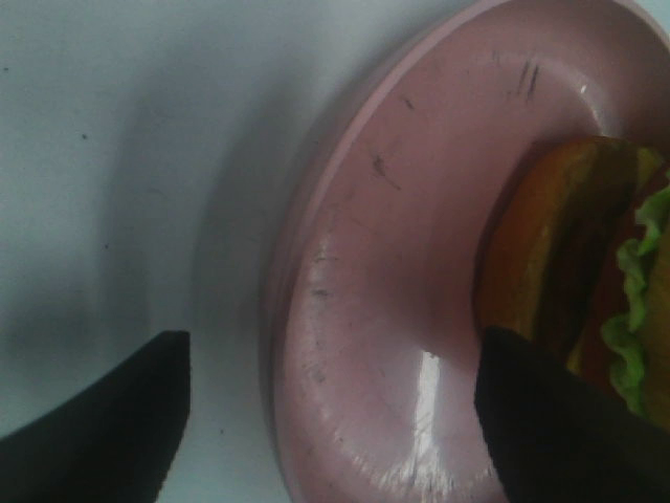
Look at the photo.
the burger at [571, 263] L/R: right
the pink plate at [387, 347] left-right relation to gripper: right
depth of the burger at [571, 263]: 16.4 cm
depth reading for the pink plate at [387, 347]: 15.5 cm
